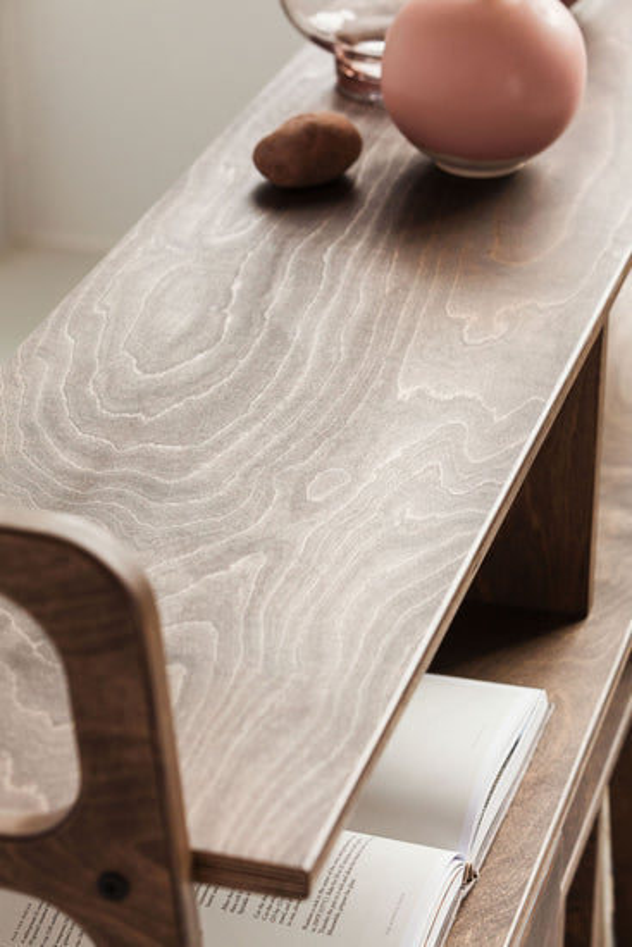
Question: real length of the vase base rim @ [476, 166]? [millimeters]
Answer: roughly 80 mm

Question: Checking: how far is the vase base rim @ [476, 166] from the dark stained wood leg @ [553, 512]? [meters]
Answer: roughly 0.286 m

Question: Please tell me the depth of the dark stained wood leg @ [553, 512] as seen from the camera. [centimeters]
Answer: roughly 187.1 cm

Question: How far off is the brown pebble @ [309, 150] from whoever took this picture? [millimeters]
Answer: roughly 1842 mm

